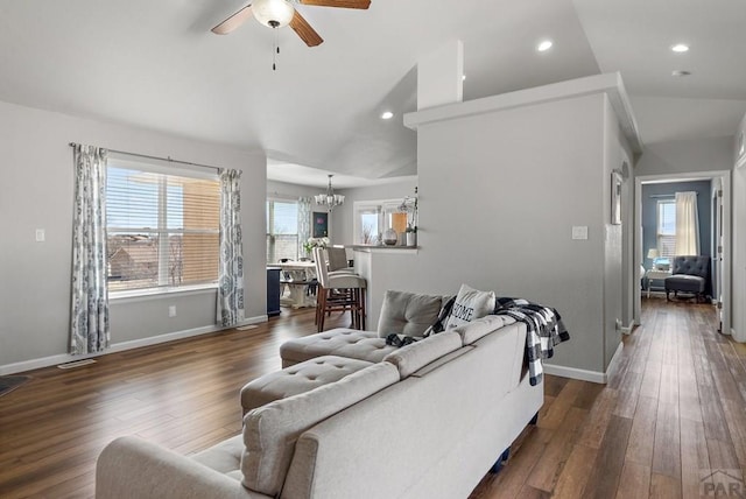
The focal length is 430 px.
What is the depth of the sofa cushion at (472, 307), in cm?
276.0
